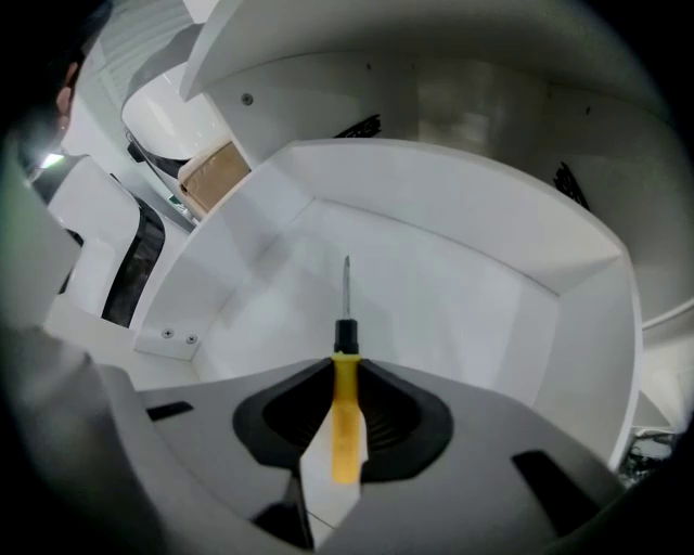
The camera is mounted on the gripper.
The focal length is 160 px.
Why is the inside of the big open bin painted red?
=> It isn't red, the inside of the bin is white.
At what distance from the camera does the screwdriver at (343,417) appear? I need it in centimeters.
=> 9.6
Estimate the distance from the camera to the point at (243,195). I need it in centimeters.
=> 14.4
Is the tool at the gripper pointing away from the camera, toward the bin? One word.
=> Yes
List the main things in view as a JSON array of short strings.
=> ["screwdriver", "gripper", "white open bin or drawer", "brown box-like object", "white and black machine parts"]
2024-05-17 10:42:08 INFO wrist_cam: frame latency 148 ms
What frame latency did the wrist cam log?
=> 148 ms
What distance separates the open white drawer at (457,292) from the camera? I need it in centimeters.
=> 12.4
